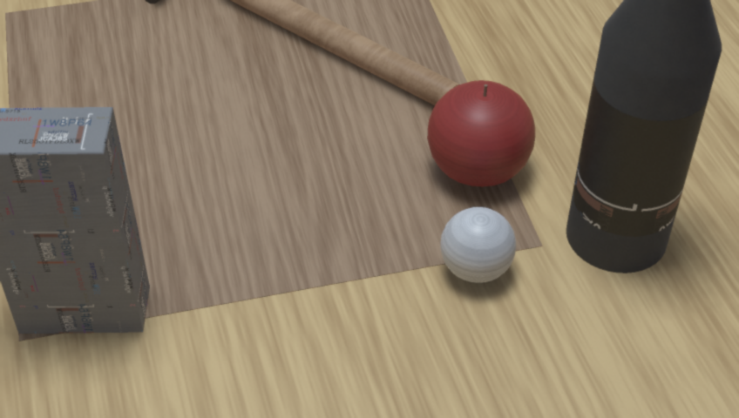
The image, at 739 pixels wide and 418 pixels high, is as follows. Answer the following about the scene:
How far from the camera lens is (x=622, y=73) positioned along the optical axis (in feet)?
2.414

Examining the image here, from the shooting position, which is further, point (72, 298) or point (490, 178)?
point (490, 178)

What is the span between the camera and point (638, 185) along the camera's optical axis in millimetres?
791

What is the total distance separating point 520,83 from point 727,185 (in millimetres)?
196

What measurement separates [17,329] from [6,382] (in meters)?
0.041

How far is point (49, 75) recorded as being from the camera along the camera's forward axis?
1010 mm

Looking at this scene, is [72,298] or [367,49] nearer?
[72,298]

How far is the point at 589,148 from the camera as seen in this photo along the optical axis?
802 millimetres

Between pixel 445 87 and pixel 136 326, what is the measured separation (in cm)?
32.6

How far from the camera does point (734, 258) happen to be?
2.846 feet

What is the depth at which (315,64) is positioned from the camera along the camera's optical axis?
1.022m

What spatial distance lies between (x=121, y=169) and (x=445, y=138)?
0.829 feet

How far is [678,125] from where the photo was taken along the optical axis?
29.70 inches

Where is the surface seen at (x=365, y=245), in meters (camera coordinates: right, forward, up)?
(-0.003, 0.875, -0.027)

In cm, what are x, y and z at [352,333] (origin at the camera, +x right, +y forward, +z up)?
(-1.2, 81.8, -8.7)

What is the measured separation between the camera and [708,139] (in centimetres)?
95.7

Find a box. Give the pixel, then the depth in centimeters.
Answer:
(68,224), 73.5 centimeters

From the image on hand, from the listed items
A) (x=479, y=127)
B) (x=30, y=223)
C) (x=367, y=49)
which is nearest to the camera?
(x=30, y=223)
